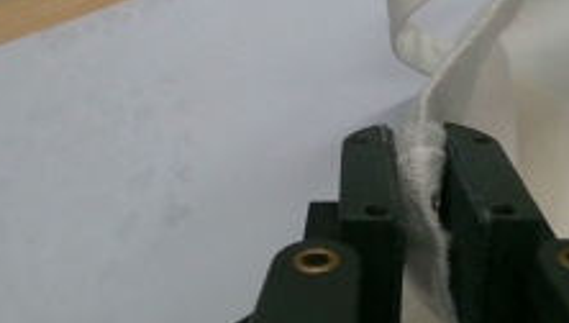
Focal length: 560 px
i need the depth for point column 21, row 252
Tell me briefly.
About 266 mm from the camera.
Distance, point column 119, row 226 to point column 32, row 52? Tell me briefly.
Roughly 154 mm.
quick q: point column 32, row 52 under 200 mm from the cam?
no
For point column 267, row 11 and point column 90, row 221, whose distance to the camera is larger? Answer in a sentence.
Point column 267, row 11 is farther.
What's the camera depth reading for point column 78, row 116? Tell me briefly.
Maybe 313 mm.
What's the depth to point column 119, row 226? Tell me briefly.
262 mm, roughly.
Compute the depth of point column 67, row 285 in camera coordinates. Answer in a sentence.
The camera is 250 mm from point column 67, row 285.
